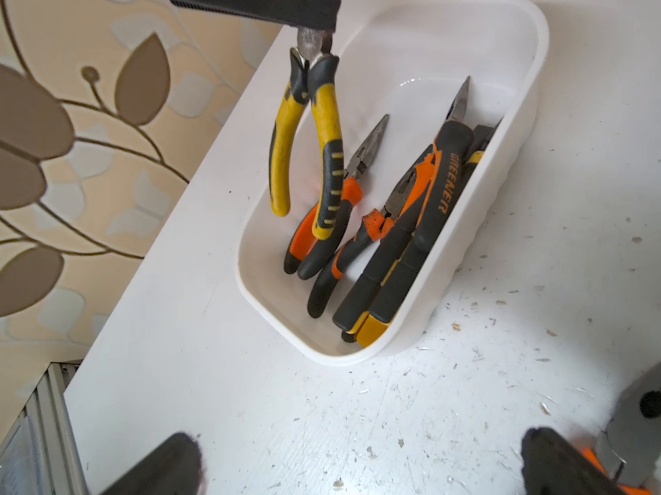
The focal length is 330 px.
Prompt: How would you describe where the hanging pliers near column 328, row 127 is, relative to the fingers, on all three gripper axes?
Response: 1.6 cm to the left, 6.9 cm up and 12.6 cm forward

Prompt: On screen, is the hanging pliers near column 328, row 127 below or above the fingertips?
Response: above

